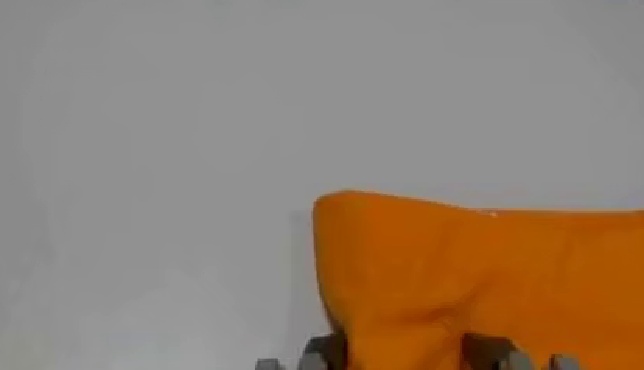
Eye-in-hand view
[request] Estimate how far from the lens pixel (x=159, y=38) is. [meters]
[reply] 0.334 m, roughly.
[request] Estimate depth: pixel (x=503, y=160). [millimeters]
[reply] Somewhere near 339 mm.
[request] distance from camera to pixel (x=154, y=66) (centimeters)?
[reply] I'd estimate 31.6 cm.
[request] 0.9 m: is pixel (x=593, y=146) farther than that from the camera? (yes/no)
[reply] no
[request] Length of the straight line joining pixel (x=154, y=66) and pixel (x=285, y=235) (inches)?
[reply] ~5.3 in
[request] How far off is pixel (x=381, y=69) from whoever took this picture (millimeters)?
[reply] 372 mm.
